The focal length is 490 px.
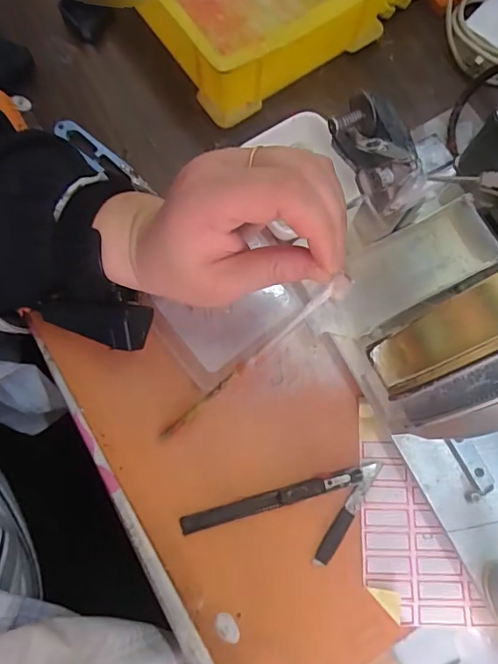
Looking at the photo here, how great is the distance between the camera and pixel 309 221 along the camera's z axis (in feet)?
0.696

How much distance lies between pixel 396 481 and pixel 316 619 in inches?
4.13

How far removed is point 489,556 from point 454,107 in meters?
0.339

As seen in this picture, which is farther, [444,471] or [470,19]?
[470,19]

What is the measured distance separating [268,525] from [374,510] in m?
0.074

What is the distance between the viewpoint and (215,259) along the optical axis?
0.242 m

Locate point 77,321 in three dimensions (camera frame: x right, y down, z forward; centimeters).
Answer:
(-11.3, -0.7, 32.2)

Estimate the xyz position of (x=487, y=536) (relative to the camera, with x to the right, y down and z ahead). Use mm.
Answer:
(156, 134, 319)

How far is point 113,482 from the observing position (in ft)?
1.118

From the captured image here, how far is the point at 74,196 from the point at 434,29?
0.346m

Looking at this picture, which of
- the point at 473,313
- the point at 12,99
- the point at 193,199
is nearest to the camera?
the point at 473,313

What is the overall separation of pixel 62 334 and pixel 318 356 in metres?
0.188

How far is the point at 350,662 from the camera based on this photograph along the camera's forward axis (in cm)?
31.8

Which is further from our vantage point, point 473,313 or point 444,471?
point 444,471

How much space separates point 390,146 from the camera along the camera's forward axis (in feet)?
0.828

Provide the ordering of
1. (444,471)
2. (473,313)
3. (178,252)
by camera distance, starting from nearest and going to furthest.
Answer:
(473,313), (178,252), (444,471)

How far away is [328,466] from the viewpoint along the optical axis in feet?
1.116

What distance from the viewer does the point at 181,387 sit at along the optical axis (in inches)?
13.79

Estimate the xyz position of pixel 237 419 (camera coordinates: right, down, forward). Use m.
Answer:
(-0.008, 0.062, 0.345)

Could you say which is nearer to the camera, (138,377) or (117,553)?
(138,377)

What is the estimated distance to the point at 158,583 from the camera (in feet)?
1.084

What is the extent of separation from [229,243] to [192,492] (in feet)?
0.605

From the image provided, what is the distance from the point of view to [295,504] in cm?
33.2
